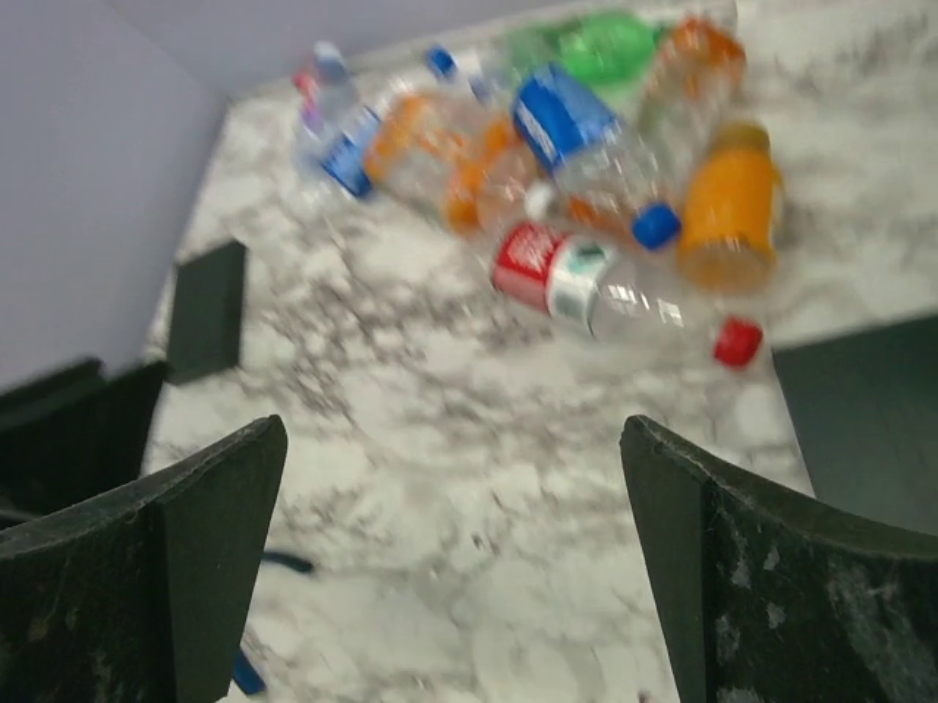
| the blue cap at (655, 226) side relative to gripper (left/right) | right |
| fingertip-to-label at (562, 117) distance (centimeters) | 34.7 |
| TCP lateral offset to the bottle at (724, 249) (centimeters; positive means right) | +16.8 |
